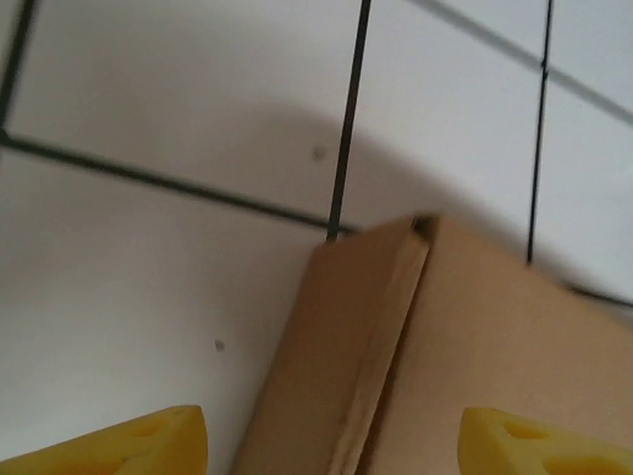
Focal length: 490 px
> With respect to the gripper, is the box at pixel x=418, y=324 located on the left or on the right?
Right.
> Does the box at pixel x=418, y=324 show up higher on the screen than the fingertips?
Yes.
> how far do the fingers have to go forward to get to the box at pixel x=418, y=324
~1.1 in.
